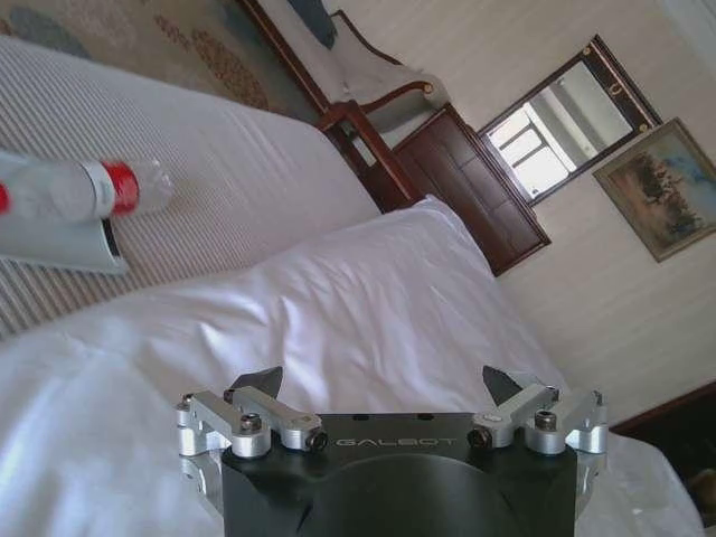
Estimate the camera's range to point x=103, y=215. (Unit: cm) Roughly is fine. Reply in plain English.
In camera coordinates, point x=103, y=215 has a depth of 47 cm.
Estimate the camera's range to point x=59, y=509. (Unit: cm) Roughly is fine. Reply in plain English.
In camera coordinates, point x=59, y=509 has a depth of 19 cm.
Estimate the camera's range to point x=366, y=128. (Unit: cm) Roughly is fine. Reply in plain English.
In camera coordinates, point x=366, y=128 has a depth of 163 cm.
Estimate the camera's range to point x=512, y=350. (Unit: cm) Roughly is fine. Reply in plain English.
In camera coordinates, point x=512, y=350 has a depth of 106 cm.
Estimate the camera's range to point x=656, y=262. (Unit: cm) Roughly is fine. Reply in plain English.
In camera coordinates, point x=656, y=262 has a depth of 315 cm.
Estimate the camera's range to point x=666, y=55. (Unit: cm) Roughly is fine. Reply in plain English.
In camera coordinates, point x=666, y=55 has a depth of 290 cm.
